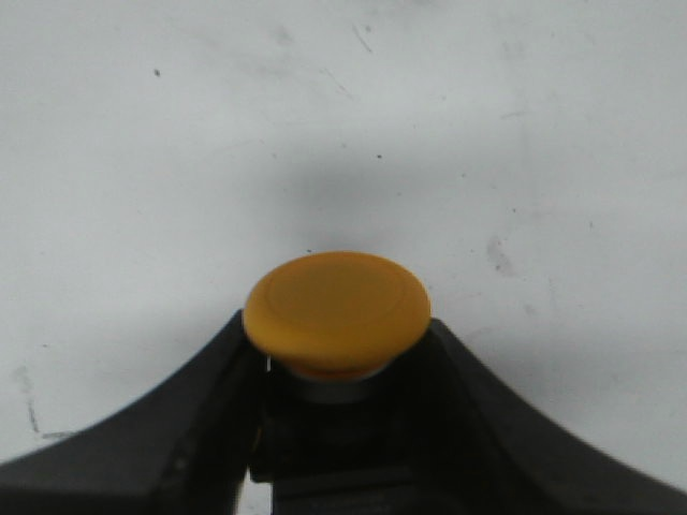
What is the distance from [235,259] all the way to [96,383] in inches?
2.78

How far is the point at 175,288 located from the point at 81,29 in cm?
10.3

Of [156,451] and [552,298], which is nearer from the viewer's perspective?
[156,451]

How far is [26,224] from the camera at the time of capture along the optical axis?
0.657ft

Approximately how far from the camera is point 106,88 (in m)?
0.20

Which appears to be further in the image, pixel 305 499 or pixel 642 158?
pixel 642 158

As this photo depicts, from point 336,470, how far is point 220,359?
0.03 metres

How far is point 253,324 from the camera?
10.3cm

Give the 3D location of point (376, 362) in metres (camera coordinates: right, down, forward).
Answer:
(0.006, 0.024, 0.099)

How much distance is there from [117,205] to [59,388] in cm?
7.3

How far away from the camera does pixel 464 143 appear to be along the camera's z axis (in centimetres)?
20.2

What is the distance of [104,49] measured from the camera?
0.20 meters

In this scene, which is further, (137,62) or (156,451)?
(137,62)

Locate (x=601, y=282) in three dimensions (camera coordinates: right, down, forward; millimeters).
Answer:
(99, 19, 204)

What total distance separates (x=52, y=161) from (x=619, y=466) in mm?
204

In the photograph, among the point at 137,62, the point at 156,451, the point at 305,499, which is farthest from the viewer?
the point at 137,62

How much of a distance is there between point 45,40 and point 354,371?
0.589 feet

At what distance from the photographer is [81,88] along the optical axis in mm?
199

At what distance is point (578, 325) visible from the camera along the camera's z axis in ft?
0.67

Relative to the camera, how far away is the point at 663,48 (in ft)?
0.66

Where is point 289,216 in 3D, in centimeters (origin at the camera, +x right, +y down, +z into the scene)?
(-2.1, -0.7, 20.2)

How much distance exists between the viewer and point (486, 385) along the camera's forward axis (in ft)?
0.29

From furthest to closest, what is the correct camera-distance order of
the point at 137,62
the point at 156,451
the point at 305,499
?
the point at 137,62 → the point at 305,499 → the point at 156,451
